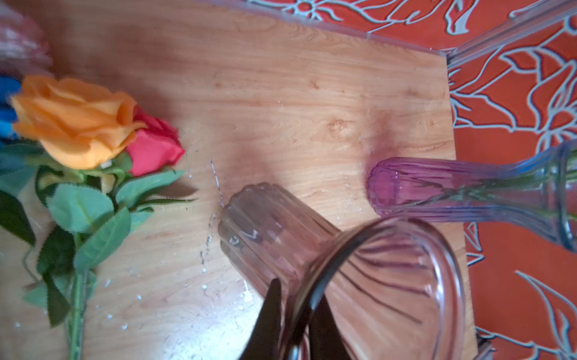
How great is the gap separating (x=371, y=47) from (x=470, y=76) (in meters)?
0.34

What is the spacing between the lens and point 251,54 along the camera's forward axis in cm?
28.2

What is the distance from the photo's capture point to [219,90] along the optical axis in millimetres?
261

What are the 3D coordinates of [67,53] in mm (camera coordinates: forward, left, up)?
(199, 223, 110)

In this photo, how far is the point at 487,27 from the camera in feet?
1.47

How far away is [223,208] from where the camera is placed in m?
0.26

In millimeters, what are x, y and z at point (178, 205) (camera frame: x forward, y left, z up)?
(236, 134, -35)

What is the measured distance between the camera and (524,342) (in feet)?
1.62

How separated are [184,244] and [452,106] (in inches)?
28.10

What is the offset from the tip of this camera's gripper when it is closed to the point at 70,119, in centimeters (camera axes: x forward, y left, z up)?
(3.5, 14.3, 8.3)

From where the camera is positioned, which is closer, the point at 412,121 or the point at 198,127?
the point at 198,127

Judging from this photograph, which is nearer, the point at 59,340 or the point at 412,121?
the point at 59,340

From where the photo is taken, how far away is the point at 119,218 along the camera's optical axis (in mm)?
182

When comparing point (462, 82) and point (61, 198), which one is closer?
point (61, 198)

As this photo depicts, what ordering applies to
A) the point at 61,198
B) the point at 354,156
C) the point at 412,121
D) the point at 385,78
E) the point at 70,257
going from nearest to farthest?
the point at 61,198, the point at 70,257, the point at 354,156, the point at 385,78, the point at 412,121

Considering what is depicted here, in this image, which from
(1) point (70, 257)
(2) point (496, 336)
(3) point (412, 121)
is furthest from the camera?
(2) point (496, 336)

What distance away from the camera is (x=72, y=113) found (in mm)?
129

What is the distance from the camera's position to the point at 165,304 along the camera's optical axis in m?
0.23

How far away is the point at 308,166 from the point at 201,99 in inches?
6.68

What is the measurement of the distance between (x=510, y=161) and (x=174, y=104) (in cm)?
69.9

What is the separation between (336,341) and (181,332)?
0.834 ft

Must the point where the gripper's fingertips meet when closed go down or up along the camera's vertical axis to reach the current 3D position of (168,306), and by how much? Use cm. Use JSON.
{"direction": "down", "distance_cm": 9.0}

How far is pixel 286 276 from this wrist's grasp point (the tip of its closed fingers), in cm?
9.6

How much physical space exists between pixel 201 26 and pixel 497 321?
35.21 inches

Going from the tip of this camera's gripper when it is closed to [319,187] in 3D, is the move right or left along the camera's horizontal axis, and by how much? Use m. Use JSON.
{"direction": "right", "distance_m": 0.042}

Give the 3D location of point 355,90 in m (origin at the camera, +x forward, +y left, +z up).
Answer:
(0.364, -0.111, 0.139)

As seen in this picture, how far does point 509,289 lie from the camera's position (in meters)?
0.51
